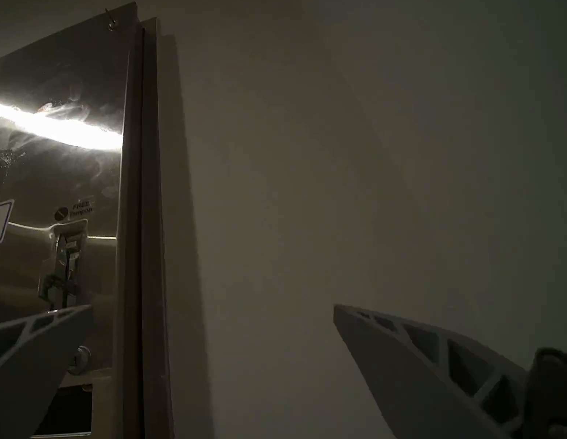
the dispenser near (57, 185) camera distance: 0.343 m.
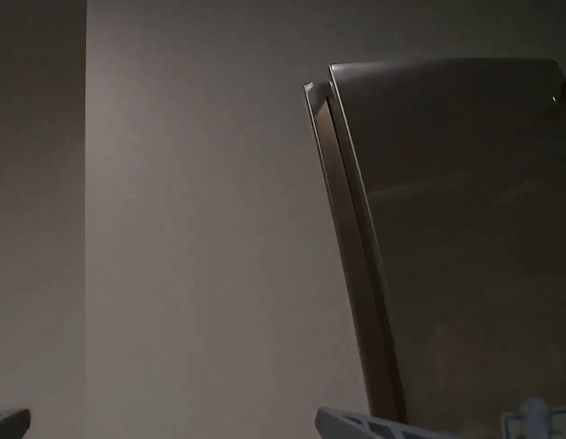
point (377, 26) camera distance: 0.662 m.
